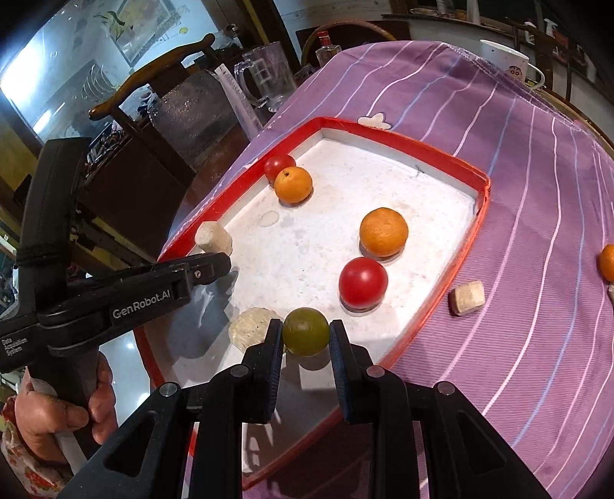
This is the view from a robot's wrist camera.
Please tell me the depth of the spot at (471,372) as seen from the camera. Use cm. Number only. 10.9
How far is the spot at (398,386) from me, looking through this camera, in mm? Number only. 67
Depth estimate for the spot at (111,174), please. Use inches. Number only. 26.2
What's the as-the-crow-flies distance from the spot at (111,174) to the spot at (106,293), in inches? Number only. 39.2
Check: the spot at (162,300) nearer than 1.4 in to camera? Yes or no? No.
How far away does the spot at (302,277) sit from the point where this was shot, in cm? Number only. 17.7
